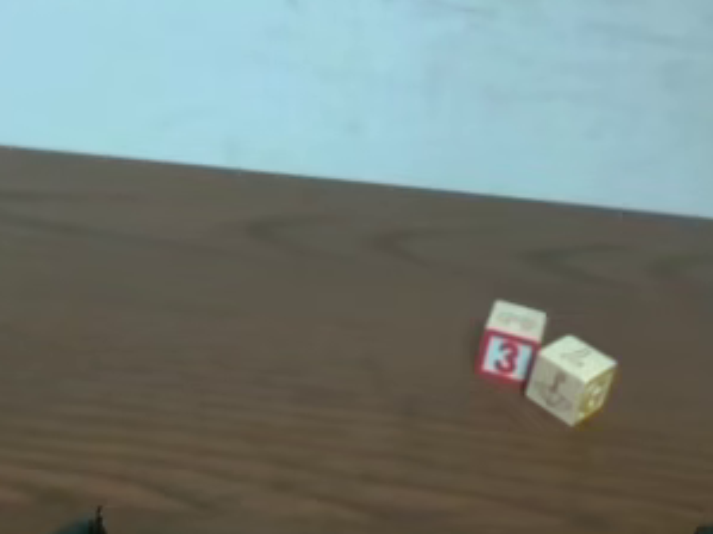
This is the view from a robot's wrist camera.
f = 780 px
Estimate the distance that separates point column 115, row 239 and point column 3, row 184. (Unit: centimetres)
11.2 centimetres
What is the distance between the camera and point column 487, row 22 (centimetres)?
56.0 centimetres
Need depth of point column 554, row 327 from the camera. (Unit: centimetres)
46.4 centimetres
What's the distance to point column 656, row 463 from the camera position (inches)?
14.4 inches
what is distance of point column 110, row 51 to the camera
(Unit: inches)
22.6 inches
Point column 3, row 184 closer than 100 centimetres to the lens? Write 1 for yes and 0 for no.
1
